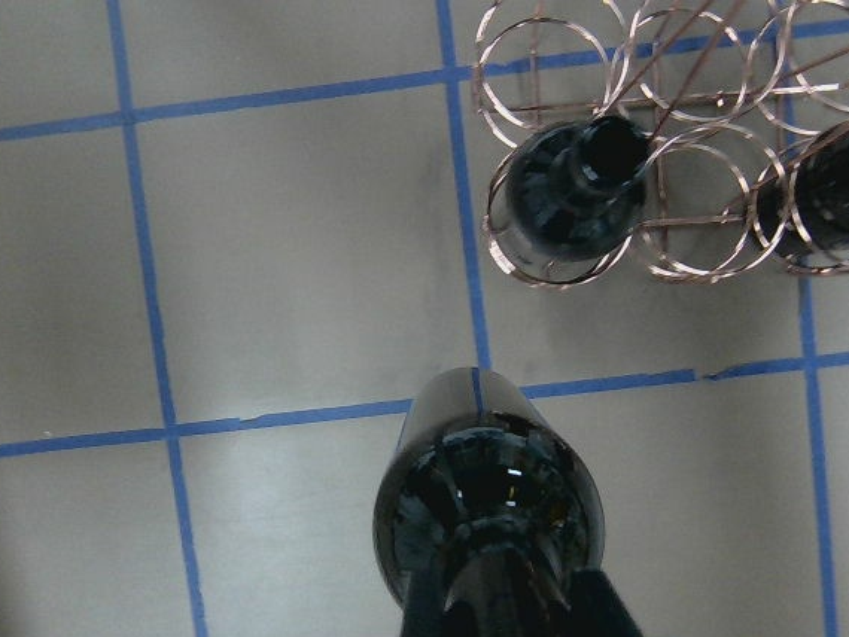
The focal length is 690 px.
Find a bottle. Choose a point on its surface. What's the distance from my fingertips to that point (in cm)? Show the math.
Where the fingertips would meet: at (509, 611), depth: about 16.0 cm
Bottle: at (554, 207), depth: about 33.3 cm
Ahead = object depth - fingertip depth = 33.3 - 16.0 = 17.3 cm
Right of the fingertips: about 3.3 cm
Down from the fingertips: about -13.0 cm
Straight-line distance = sqrt(ahead^2 + right^2 + down^2) = sqrt(17.3^2 + 3.3^2 + (-13.0)^2) = 21.9 cm
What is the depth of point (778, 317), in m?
0.505
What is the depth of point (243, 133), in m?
0.509
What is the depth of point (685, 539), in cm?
52.1
